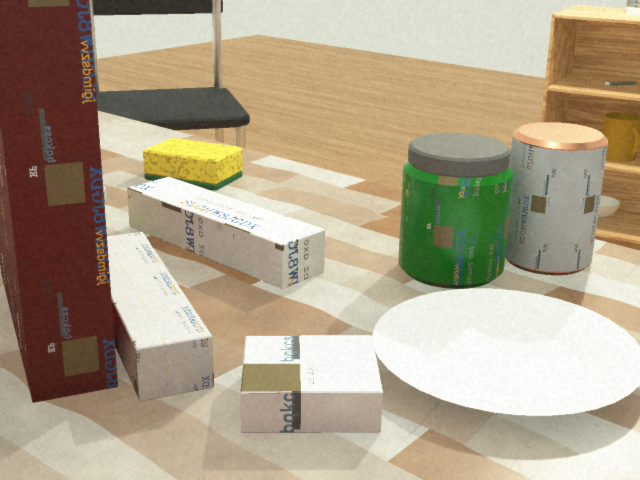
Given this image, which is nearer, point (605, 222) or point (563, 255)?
point (563, 255)

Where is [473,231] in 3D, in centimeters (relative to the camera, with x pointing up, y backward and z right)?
(0.6, -68.2, 11.5)

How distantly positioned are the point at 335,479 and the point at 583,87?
1732 mm

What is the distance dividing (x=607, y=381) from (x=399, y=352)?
0.420 feet

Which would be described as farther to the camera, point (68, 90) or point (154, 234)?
point (154, 234)

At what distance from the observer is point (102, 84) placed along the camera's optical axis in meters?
5.124

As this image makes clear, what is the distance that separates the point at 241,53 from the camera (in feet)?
20.166

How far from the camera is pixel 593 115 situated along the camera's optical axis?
2201 millimetres

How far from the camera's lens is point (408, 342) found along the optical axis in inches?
23.54

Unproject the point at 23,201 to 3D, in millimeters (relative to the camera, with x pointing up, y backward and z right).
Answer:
(21, -497, -162)

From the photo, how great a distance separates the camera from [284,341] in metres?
0.560

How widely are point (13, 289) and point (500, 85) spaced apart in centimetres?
494.8

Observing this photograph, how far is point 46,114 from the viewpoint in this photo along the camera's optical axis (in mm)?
486

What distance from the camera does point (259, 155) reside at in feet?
3.433

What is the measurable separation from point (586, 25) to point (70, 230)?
187.2 centimetres

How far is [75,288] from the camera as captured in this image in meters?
0.526

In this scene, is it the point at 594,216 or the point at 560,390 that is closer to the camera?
the point at 560,390
